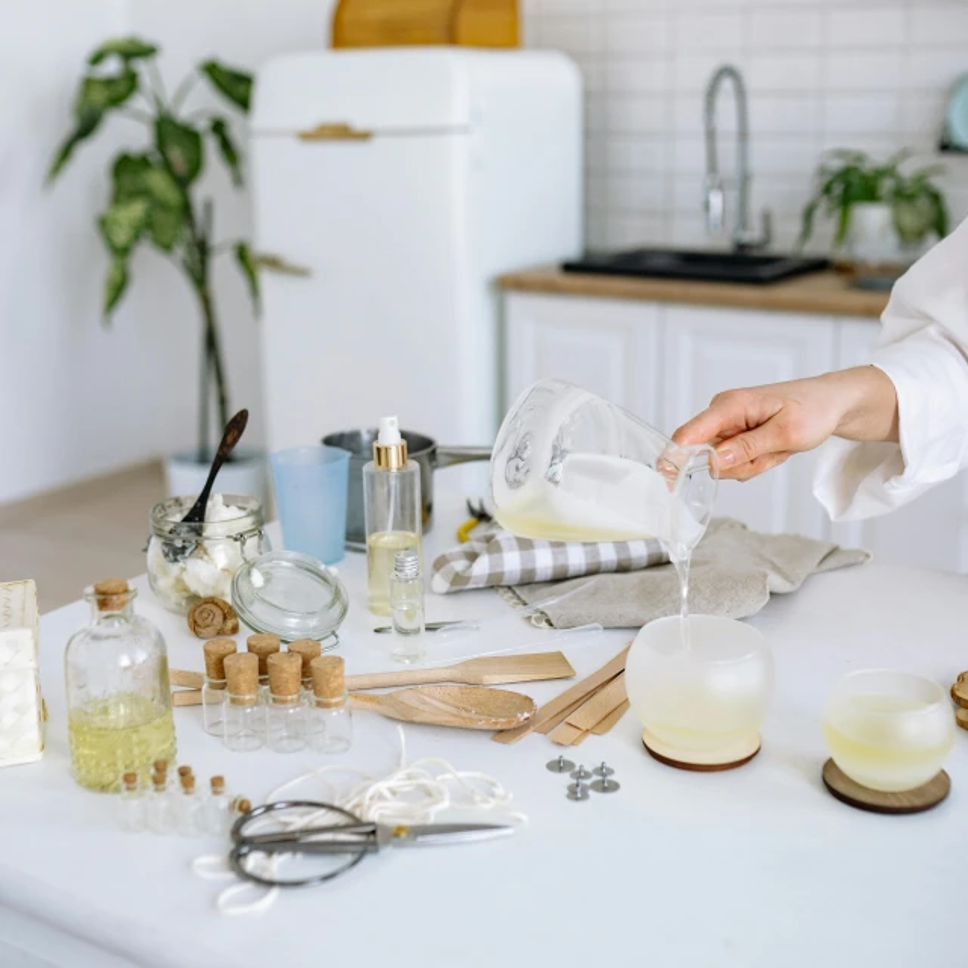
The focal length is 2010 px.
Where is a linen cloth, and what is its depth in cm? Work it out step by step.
Location: (655, 584)
Edge pixels: (434, 590), (870, 557)
Span in pixels = √((870 − 434)² + (590 − 557)²) = 437 px
Real span ≈ 36.6 cm
Depth = focal length × real span / span in pixels = 2010 × 36.6 / 437 = 168.3 cm
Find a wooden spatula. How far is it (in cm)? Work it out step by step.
Location: (474, 670)
Edge pixels: (347, 682), (570, 664)
Span in pixels = √((570 − 347)² + (682 − 664)²) = 224 px
Real span ≈ 17.2 cm
Depth = focal length × real span / span in pixels = 2010 × 17.2 / 224 = 154.3 cm
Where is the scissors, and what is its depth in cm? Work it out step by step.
Location: (338, 840)
Edge pixels: (232, 846), (513, 828)
Span in pixels = √((513 − 232)² + (846 − 828)²) = 282 px
Real span ≈ 18.1 cm
Depth = focal length × real span / span in pixels = 2010 × 18.1 / 282 = 129.0 cm
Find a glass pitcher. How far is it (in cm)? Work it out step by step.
Location: (596, 474)
Edge pixels: (496, 443), (711, 507)
Span in pixels = √((711 − 496)² + (507 − 443)²) = 224 px
Real span ≈ 17.0 cm
Depth = focal length × real span / span in pixels = 2010 × 17.0 / 224 = 152.5 cm
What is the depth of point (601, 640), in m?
1.618
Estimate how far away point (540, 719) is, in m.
1.473
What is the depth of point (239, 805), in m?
1.332
